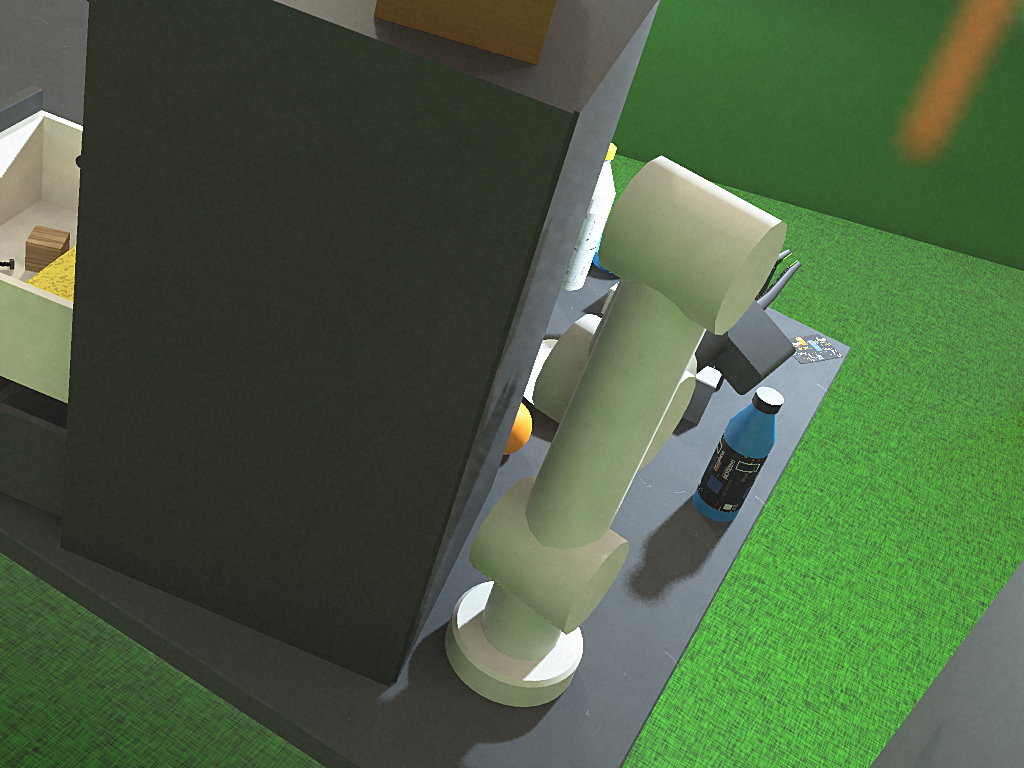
Looking at the bottle located at (739, 457) and the card located at (813, 349), the camera sits closer to the bottle.
The camera sees the cube located at (45, 247) at a depth of 107.0 centimeters.
Relative to the camera, the spot at pixel (130, 151) sits at a depth of 79.3 centimeters.
The camera sees the spot at pixel (188, 601) at a depth of 102.1 centimeters.
Of the spot at pixel (873, 72) and the spot at pixel (557, 486), the one sitting further away is the spot at pixel (873, 72).
As the crow flies, the card located at (813, 349) to the cube located at (45, 247) is 103.1 centimeters.
The distance between the lens and the spot at pixel (15, 566) is 214.3 centimeters.
The distance from the spot at pixel (130, 151) to the bottle located at (739, 457) is 71.3 centimeters.
